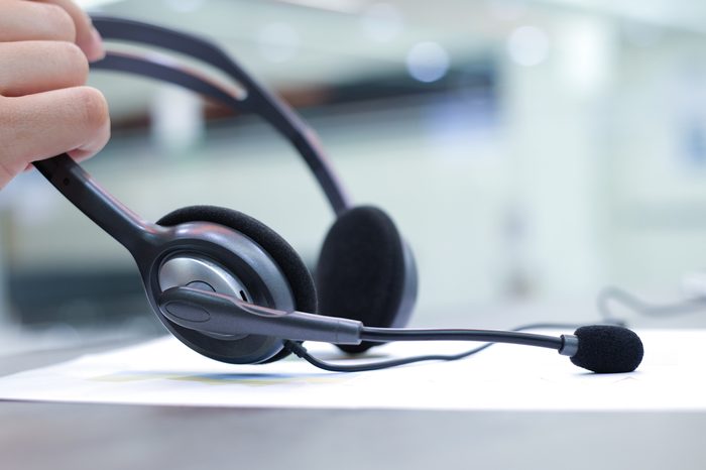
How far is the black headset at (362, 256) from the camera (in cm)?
69.4
